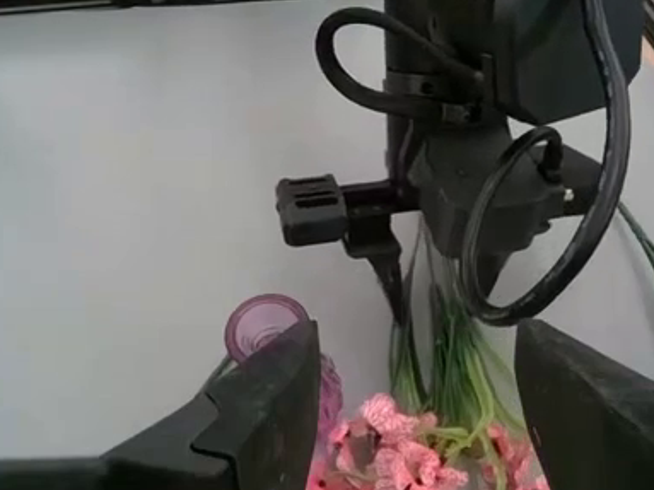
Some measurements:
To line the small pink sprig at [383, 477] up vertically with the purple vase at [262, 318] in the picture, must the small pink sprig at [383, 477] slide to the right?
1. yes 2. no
2
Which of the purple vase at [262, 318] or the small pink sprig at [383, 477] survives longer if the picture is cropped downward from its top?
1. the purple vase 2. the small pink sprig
2
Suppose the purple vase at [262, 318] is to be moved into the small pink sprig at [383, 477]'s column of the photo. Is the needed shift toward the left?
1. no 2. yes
1
